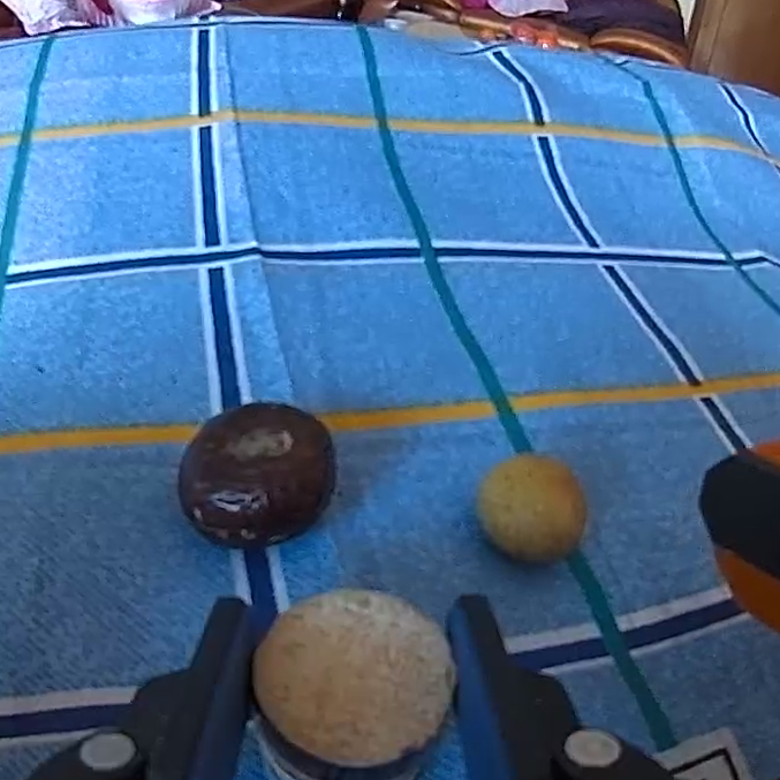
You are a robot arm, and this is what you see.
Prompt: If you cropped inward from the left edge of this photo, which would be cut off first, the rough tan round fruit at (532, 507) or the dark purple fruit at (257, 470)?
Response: the dark purple fruit

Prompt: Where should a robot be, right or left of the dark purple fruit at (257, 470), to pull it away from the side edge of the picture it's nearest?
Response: right

